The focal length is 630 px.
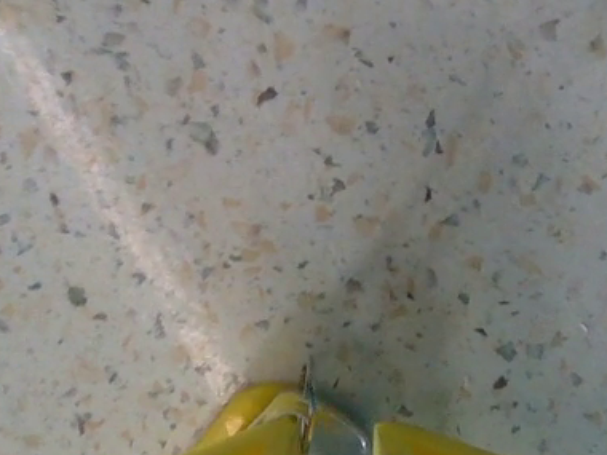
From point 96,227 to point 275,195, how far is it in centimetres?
3.1

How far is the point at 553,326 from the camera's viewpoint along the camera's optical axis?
98 mm

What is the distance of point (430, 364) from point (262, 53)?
0.057m

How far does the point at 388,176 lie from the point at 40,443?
81 mm

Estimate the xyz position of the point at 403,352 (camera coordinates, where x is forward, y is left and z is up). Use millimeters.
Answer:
(103, -17, -21)

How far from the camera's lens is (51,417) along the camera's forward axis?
0.116 meters

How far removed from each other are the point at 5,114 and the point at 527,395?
0.320ft

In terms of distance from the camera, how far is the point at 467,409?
103 mm

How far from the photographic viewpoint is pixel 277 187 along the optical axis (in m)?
0.100

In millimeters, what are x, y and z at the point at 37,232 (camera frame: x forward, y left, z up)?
(108, 45, -1)

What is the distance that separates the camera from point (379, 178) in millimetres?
97

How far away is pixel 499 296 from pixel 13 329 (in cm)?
8.4

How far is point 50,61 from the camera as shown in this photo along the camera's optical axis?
0.101 m

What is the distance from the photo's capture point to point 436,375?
103 millimetres

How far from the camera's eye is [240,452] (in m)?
0.080

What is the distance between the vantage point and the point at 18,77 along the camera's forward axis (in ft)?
0.337

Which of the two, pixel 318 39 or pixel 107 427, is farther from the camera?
pixel 107 427

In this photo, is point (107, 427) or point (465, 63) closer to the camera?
point (465, 63)

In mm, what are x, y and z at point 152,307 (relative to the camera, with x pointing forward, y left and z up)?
(108, 26, -14)
